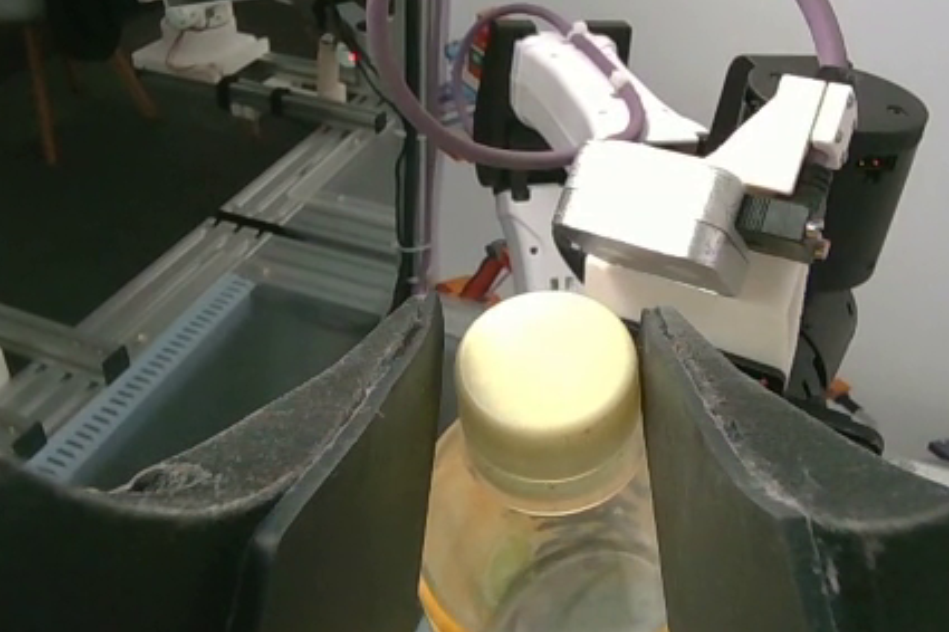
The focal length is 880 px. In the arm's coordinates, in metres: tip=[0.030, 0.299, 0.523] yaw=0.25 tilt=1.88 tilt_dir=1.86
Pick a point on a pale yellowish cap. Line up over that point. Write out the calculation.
Pale yellowish cap: at (548, 362)
Where the gripper would land: (538, 321)
Error right in the picture: about 0.001 m
Error up in the picture: about -0.015 m
Picture right, in the arm's axes = (cos(yaw), sin(yaw)) = (cos(0.25), sin(0.25)) = (0.969, 0.247)
Picture up, in the arm's axes = (-sin(yaw), cos(yaw)) = (-0.247, 0.969)
Move = error right * picture right + error up * picture up = 0.001 * (0.969, 0.247) + (-0.015) * (-0.247, 0.969) = (0.005, -0.014) m
Goal = tip + move = (0.030, 0.299) + (0.005, -0.014) = (0.035, 0.285) m
Length of the move = sqrt(0.005^2 + (-0.014)^2) = 0.015 m
Lined up before moving (within 0.02 m)? 0.015 < 0.02, so yes
